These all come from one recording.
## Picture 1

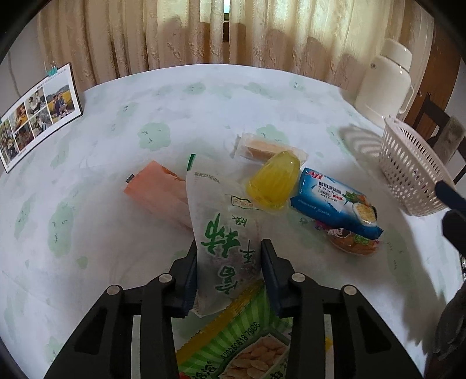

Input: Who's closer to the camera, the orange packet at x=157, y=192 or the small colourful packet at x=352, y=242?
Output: the small colourful packet
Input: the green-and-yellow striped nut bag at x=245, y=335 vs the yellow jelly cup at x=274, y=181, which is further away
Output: the yellow jelly cup
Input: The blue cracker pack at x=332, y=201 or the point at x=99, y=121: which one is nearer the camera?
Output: the blue cracker pack at x=332, y=201
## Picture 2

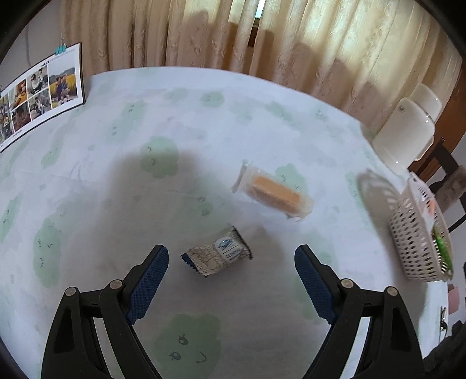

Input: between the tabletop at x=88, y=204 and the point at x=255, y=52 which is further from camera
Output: the point at x=255, y=52
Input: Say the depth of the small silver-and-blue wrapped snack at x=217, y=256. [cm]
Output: 12.2 centimetres
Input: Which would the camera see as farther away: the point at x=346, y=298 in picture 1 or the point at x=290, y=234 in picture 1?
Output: the point at x=290, y=234 in picture 1
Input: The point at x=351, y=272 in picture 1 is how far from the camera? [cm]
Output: 12.1 centimetres
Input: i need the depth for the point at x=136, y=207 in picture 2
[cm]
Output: 14.5 centimetres
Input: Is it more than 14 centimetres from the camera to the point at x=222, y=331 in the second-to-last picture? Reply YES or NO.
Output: NO
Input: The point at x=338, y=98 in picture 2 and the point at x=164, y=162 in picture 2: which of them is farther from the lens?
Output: the point at x=338, y=98 in picture 2
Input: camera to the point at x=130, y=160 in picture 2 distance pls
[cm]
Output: 17.2 centimetres
